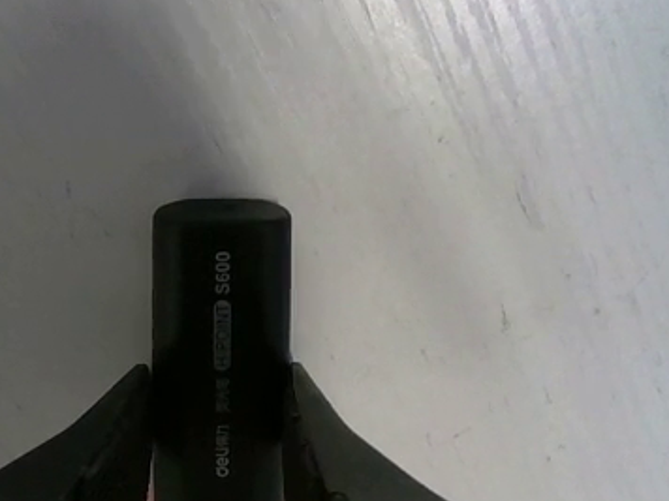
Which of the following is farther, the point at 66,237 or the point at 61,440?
the point at 66,237

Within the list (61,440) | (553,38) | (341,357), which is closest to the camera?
(61,440)

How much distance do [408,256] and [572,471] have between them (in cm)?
6.8

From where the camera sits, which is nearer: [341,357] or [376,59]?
[376,59]

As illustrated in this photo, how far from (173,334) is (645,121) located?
3.38 inches

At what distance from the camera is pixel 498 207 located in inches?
5.20

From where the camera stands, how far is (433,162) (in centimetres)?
12.6

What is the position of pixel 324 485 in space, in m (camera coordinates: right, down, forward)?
(-0.001, 0.028, 0.085)

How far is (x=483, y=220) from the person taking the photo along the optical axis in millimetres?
133

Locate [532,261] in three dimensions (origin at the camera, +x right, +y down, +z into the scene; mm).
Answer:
(35, 2, 138)

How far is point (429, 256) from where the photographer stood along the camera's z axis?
0.440 feet

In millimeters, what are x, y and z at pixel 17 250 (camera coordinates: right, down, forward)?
(-54, 0, 121)

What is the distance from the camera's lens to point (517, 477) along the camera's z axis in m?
0.162

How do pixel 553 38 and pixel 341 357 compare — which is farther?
pixel 341 357

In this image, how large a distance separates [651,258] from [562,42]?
0.150ft

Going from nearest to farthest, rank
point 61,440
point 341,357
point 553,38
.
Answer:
point 61,440 < point 553,38 < point 341,357

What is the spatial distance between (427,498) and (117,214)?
69 millimetres

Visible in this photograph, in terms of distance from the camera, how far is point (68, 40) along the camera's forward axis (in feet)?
0.354

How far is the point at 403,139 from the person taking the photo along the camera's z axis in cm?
12.4

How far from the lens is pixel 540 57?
4.79 inches

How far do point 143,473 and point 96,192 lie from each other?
0.158 feet

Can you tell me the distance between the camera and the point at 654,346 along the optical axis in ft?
0.497

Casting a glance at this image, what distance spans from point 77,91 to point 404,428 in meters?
0.091
